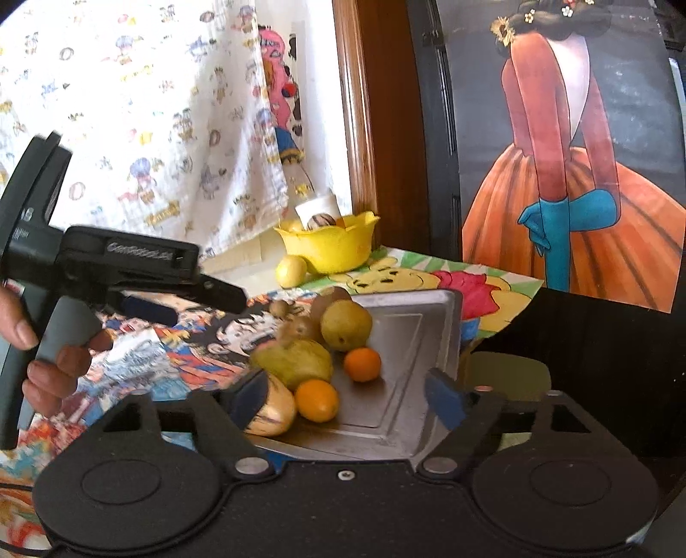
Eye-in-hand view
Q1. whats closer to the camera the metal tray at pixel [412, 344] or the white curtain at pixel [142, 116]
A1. metal tray

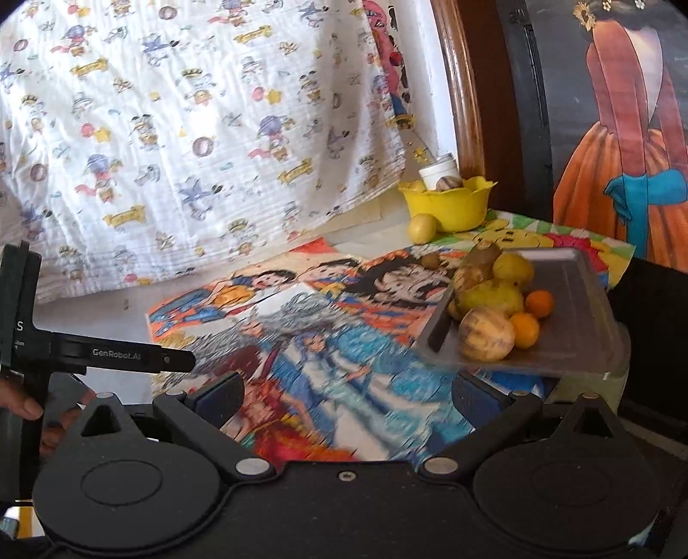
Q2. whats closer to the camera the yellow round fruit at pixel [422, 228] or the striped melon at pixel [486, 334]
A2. striped melon

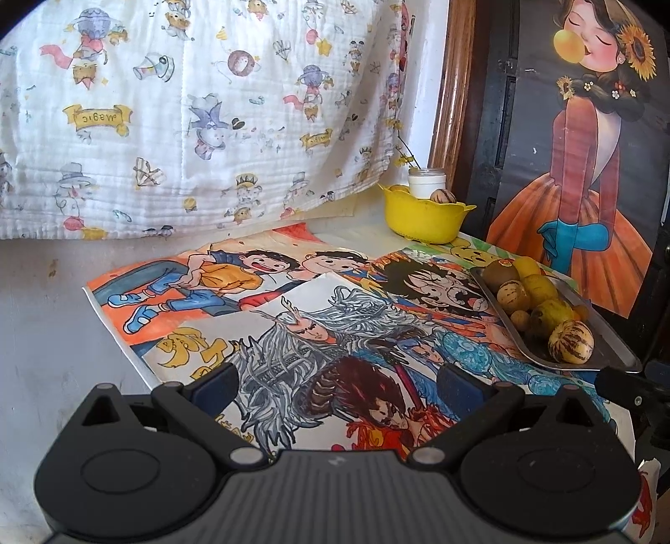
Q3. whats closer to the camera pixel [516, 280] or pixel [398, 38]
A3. pixel [516, 280]

